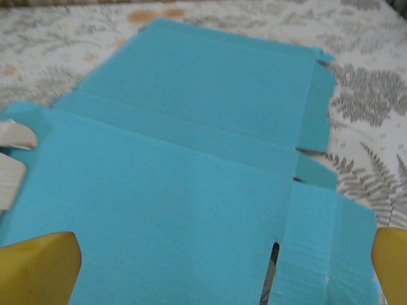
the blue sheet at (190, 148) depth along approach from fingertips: 11.9 cm.
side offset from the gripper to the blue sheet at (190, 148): Left by 2.4 cm.
